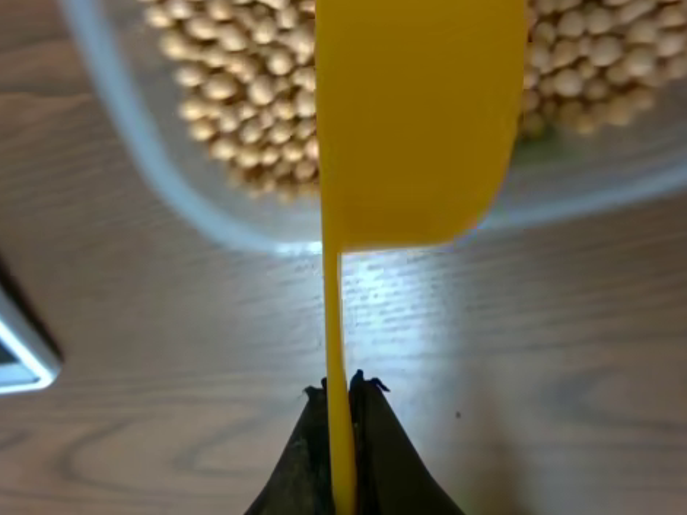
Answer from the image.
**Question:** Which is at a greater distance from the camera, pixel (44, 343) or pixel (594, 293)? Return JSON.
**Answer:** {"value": "pixel (44, 343)"}

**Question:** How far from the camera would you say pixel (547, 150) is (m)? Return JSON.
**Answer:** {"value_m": 0.129}

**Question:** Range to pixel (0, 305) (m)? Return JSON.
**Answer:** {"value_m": 0.238}

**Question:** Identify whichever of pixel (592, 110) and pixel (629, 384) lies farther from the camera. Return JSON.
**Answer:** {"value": "pixel (629, 384)"}

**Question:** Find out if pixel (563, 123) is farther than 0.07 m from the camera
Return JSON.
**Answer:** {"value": true}

